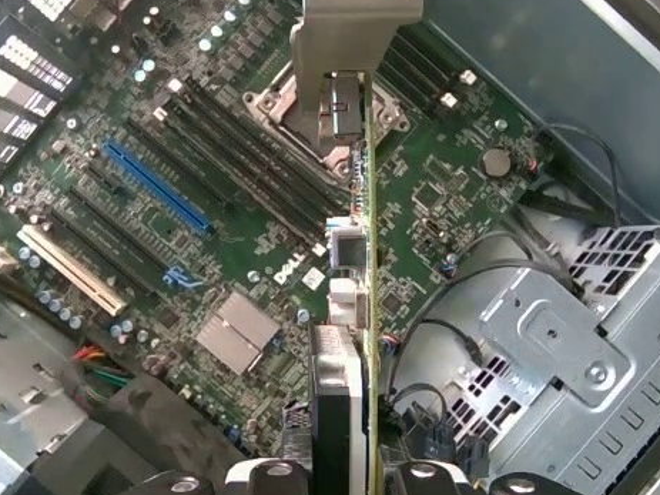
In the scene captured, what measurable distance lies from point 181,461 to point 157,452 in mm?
17

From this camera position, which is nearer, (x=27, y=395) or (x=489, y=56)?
(x=27, y=395)

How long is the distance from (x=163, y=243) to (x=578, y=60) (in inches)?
11.11

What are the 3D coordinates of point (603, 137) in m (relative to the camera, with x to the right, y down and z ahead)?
(0.173, -0.069, 0.359)

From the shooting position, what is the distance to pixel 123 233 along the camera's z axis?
1.253 feet

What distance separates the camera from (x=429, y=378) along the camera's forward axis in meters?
0.41

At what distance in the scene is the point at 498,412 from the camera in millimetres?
348

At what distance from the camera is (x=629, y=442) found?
327 millimetres

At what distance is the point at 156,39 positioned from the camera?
15.27 inches

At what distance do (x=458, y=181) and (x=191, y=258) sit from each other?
195mm

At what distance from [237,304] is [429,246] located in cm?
14.0

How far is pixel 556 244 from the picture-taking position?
0.42 metres

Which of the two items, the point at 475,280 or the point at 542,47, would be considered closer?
the point at 542,47

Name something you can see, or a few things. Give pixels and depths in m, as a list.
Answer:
- gpu [341,381]: 0.123 m

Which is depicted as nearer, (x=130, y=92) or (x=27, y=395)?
(x=27, y=395)

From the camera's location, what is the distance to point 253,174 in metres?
0.39

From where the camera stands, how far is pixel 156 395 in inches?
13.59

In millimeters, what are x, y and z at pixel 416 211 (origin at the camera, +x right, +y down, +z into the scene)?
(61, -25, 400)
